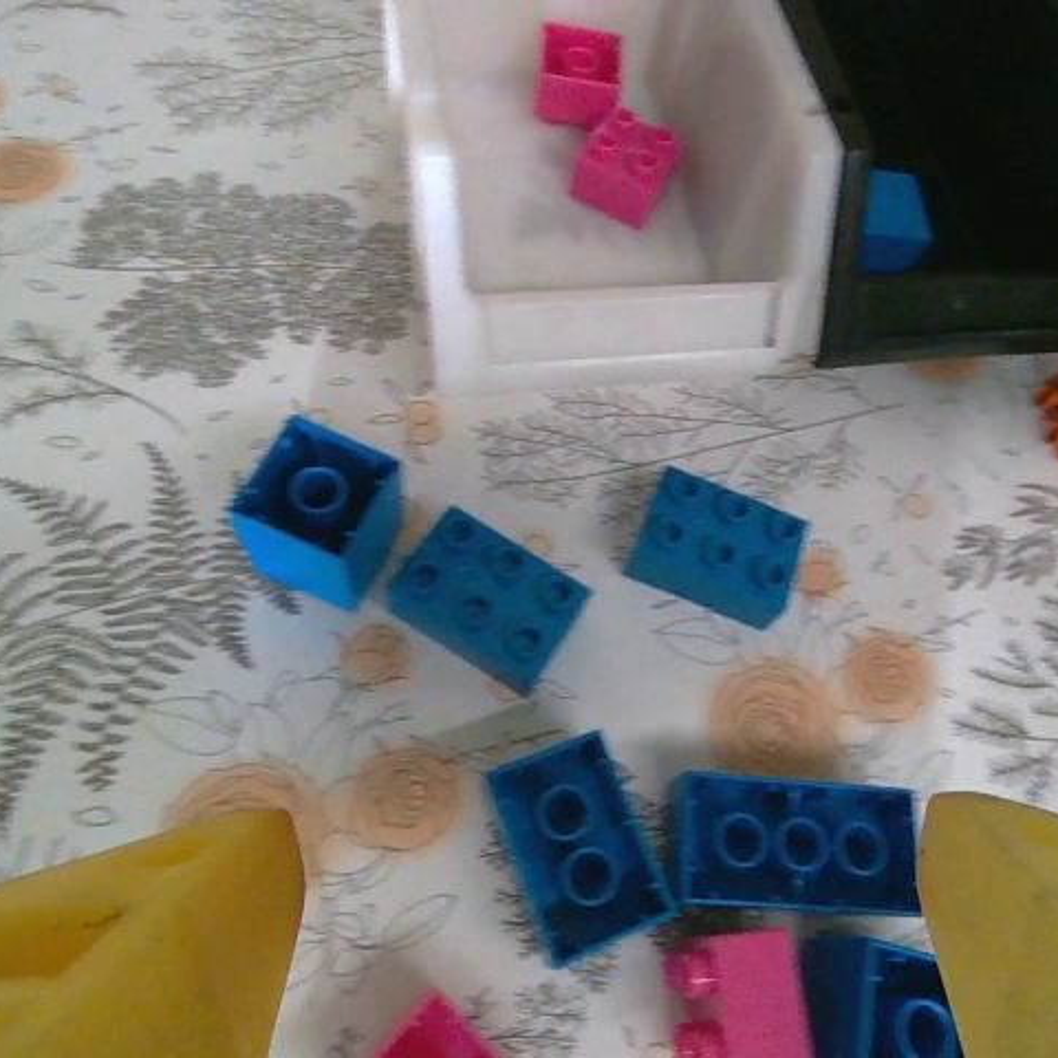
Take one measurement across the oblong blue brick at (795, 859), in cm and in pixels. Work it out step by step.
Physical size ≈ 3.1 cm
Endpoints: (792, 909), (800, 782)
Size in the image = sqrt((800 - 792)^2 + (909 - 782)^2) = 127 px
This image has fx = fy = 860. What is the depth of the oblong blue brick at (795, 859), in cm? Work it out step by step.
Distance from the camera = focal length * physical size / size in the image = 860 * 3.1 / 127 = 21.0 cm
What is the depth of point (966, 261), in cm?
34.4
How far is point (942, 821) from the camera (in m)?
0.088
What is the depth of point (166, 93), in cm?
31.5
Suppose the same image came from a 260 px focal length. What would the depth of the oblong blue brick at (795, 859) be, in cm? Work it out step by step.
Distance from the camera = focal length * physical size / size in the image = 260 * 3.1 / 127 = 6.3 cm
